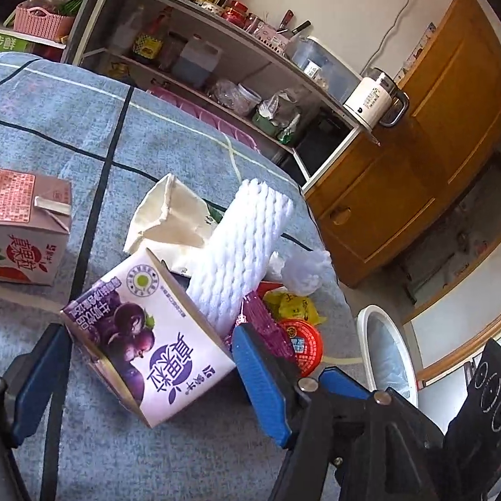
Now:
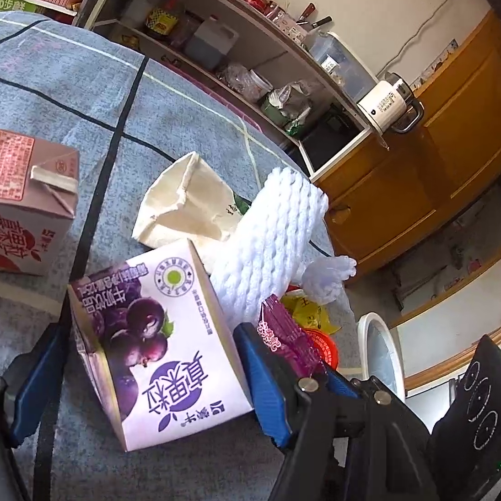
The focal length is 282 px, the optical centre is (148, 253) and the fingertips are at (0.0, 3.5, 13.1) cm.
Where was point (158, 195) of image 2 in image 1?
[146, 213]
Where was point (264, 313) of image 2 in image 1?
[244, 309]
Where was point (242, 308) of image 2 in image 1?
[217, 305]
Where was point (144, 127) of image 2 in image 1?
[131, 155]
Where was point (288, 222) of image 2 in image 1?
[256, 227]
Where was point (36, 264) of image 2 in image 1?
[43, 275]
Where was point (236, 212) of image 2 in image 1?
[212, 221]
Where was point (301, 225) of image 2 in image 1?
[267, 229]
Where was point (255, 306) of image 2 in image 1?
[229, 303]
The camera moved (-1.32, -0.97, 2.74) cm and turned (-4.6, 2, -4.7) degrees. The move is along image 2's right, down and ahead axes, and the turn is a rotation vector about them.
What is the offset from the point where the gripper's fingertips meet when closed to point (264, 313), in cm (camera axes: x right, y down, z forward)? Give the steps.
Match in image 1: (244, 309)
Lens distortion: too large to triangulate
Depth: about 12.7 cm
Right of the camera: about 5.7 cm
Down from the camera: about 2.9 cm
Offset = (right, down, depth) - fingertips = (5.7, 2.9, 12.7) - (0.0, 3.5, 13.1) = (5.7, -0.6, -0.4) cm
Between the fingers? no
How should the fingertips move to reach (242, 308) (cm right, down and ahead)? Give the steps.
Match in image 1: (217, 305)
Lens distortion: small
Without the rotation = (217, 305) rotated by (4.6, -2, 4.7) degrees = (202, 287)
Parallax in x = 202 - 242 = -40 px
Pixels from centre = 202 - 148 = 54 px
Depth = (focal length * move right - pixels from centre * move ahead) / parallax = (282 * (-1.32) - 54 * 2.74) / (-40) = (-372.24 - 147.96) / (-40) = -520.2 / (-40) = 13.0 cm
Right of the camera: about 4.6 cm
Down from the camera: about 2.7 cm
Offset = (right, down, depth) - fingertips = (4.6, 2.7, 13.0) - (0.0, 3.5, 13.1) = (4.6, -0.8, -0.1) cm
Between the fingers? maybe
